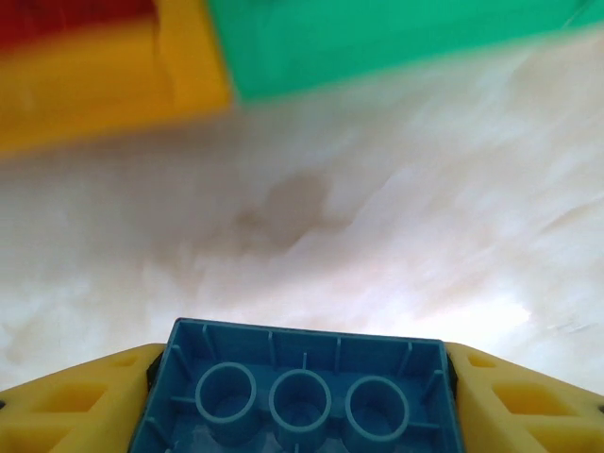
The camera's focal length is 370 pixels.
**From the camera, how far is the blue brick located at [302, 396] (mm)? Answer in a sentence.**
The distance from the camera to the blue brick located at [302, 396] is 81 mm.

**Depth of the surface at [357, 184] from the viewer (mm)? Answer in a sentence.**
In camera coordinates, the surface at [357, 184] has a depth of 147 mm.

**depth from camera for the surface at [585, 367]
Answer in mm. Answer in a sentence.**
The camera is separated from the surface at [585, 367] by 157 mm.

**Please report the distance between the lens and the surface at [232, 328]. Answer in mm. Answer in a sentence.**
Judging by eye, the surface at [232, 328] is 84 mm from the camera.

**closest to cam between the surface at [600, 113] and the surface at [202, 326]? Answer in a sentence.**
Depth-wise, of the surface at [600, 113] and the surface at [202, 326], the nearer is the surface at [202, 326].

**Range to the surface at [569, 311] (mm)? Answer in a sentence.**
The surface at [569, 311] sits 154 mm from the camera.

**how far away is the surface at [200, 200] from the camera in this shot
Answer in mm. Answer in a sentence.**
The camera depth at the surface at [200, 200] is 147 mm.

